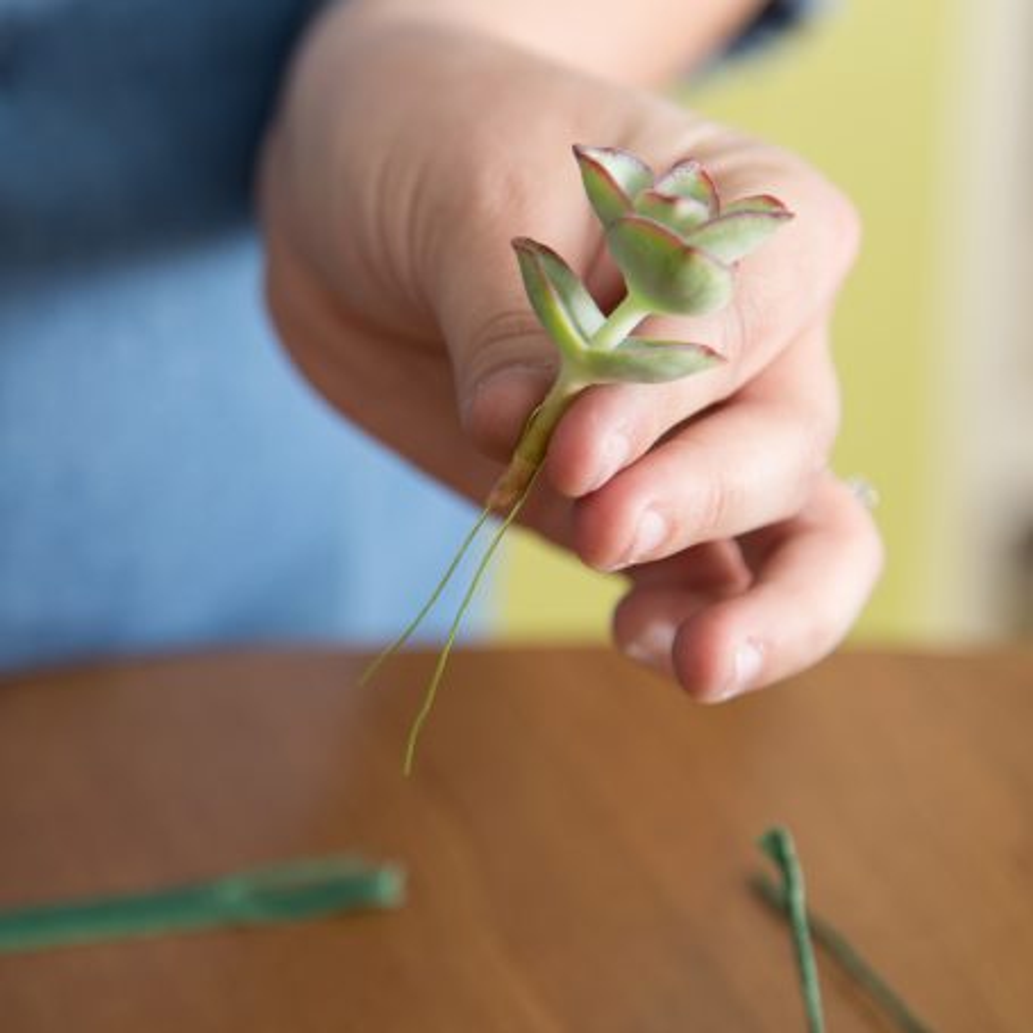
Along its longest axis, the pink-tipped leaf located at (668, 269) measures 0.021 meters.
The physical length of the succulent leaf located at (648, 362) comes to roughly 0.022 meters.
From the lens, the pink-tipped leaf located at (668, 269) is about 0.439 meters away.
